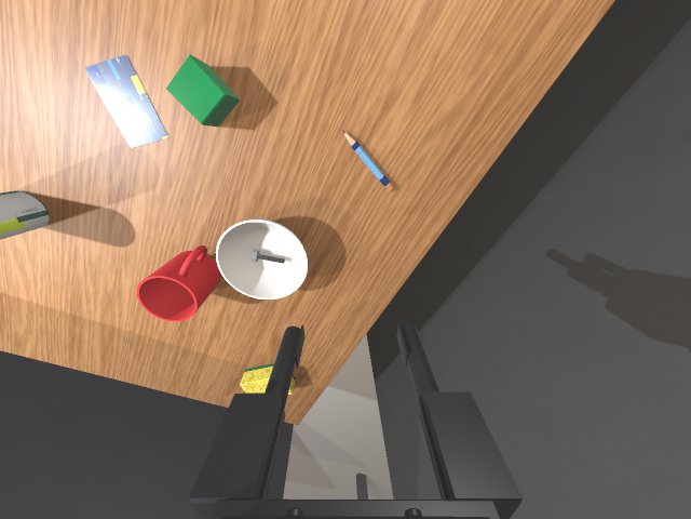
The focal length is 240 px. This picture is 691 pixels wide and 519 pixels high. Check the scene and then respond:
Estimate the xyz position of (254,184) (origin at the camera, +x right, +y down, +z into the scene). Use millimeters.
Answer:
(-130, -107, 336)

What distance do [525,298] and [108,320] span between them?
0.819m

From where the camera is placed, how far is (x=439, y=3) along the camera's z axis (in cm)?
25.9

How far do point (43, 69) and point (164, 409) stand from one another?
0.648 m

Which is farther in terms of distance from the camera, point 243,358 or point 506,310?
point 506,310

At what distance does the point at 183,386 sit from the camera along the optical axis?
0.521m

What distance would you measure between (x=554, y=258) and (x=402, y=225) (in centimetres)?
35.4

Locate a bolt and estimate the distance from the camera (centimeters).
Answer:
(266, 257), 36.9 centimeters

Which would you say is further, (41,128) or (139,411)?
(139,411)

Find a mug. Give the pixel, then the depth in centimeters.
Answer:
(173,294), 37.4 centimeters

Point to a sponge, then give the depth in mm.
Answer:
(259,380), 470 mm

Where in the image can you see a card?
(126,101)

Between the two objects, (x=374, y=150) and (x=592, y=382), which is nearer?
(x=374, y=150)

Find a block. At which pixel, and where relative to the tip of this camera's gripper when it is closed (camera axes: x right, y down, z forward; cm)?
(202,92), offset (-15.6, -22.5, 9.3)

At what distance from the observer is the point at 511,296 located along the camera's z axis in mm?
527

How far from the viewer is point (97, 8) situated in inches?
9.81

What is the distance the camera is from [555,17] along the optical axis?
268mm

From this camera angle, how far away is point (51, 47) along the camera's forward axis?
0.858 feet

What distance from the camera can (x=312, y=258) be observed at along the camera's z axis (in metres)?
0.393

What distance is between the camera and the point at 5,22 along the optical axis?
9.89 inches

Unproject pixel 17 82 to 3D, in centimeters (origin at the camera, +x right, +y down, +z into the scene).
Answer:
(-38.2, -20.6, 27.4)

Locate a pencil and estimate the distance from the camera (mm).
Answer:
(369, 162), 320 mm

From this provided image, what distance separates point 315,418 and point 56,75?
83.67 inches
